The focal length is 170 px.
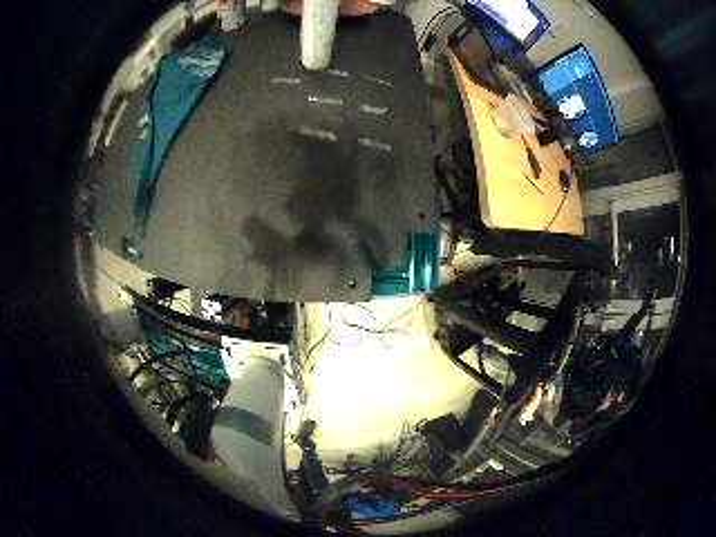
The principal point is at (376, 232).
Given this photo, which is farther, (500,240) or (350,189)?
(500,240)

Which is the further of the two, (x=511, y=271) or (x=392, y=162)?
(x=511, y=271)

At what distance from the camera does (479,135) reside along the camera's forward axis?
0.315 metres

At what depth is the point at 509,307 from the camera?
1.011 metres

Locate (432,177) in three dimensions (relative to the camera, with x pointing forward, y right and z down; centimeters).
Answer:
(24.4, 7.8, -7.4)

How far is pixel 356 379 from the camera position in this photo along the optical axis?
0.897m

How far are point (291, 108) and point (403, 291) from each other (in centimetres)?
30.7

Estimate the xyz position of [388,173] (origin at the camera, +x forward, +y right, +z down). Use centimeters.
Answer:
(22.1, 0.9, -7.2)

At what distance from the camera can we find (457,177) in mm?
1181

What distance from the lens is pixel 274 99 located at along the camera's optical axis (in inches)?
7.06

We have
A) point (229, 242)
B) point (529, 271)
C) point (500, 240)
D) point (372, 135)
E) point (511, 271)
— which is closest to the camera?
point (229, 242)

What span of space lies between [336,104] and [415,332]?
51.11 inches

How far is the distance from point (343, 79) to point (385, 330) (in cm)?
121.1

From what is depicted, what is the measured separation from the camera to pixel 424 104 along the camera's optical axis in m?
0.259

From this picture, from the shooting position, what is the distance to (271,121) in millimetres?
177

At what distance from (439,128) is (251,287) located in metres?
0.704

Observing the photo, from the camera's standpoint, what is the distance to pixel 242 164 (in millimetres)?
162

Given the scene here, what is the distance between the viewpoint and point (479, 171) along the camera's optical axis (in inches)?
12.56

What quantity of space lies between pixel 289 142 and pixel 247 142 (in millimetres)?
60

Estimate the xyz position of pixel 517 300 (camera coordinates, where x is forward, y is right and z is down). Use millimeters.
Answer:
(1022, 1083, 590)

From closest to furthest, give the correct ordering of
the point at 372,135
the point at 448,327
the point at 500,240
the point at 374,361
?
the point at 372,135 < the point at 500,240 < the point at 448,327 < the point at 374,361

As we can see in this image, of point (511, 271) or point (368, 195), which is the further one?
point (511, 271)

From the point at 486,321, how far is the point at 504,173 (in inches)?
23.83
